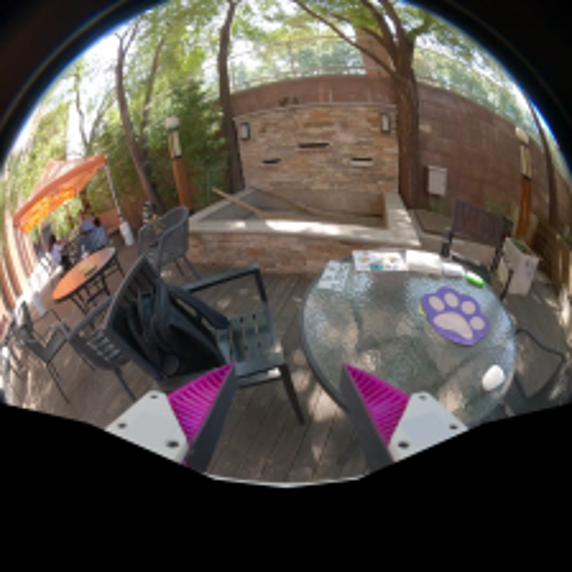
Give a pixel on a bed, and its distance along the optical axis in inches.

There isn't a bed in this view.

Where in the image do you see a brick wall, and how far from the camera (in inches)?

<320, 154>, 116 inches

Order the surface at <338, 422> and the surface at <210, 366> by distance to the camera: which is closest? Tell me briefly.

The surface at <210, 366>, it seems.

